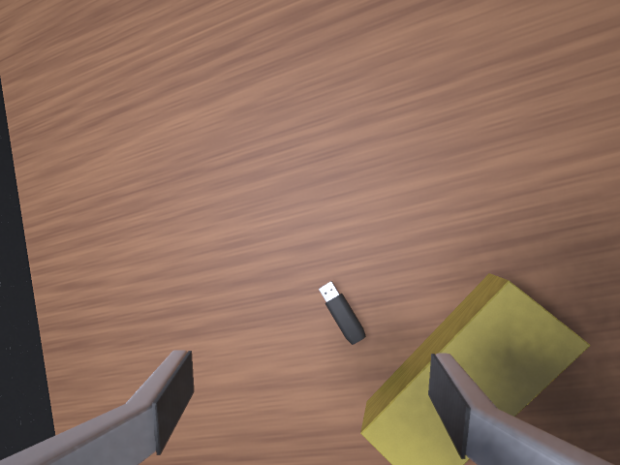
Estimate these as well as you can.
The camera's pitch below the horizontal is 75 degrees.
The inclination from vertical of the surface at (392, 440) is 90 degrees.
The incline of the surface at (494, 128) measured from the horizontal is 0 degrees.
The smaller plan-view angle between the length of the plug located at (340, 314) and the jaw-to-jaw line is 57 degrees.
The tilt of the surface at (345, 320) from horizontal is 1 degree.
